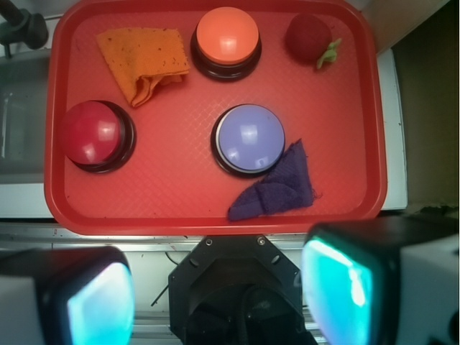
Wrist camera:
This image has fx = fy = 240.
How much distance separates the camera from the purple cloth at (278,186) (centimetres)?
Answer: It's about 27.3 centimetres away.
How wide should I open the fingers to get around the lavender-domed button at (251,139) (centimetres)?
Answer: Probably around 8.0 centimetres.
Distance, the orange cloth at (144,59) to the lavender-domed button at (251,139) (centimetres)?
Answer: approx 15.1 centimetres
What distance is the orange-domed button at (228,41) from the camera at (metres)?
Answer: 0.275 metres or so.
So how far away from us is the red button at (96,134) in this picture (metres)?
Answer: I'd say 0.264 metres.
